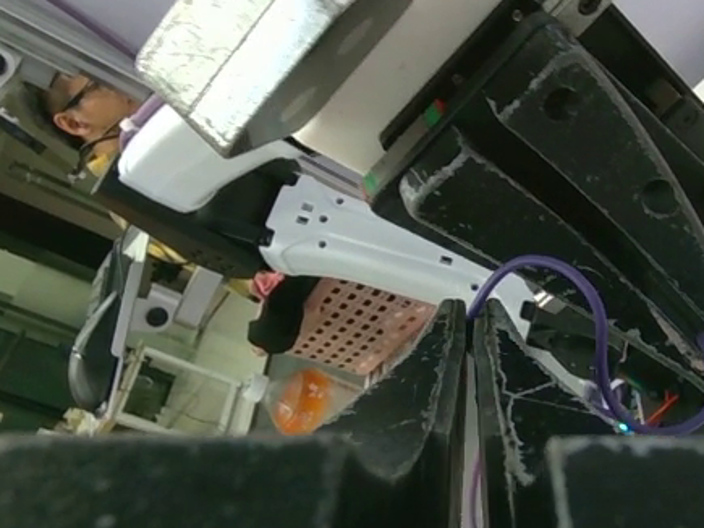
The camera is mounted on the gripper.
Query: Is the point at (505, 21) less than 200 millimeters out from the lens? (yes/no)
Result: yes
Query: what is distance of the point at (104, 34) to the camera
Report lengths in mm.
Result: 752 millimeters
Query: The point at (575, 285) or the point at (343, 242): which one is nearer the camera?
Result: the point at (575, 285)
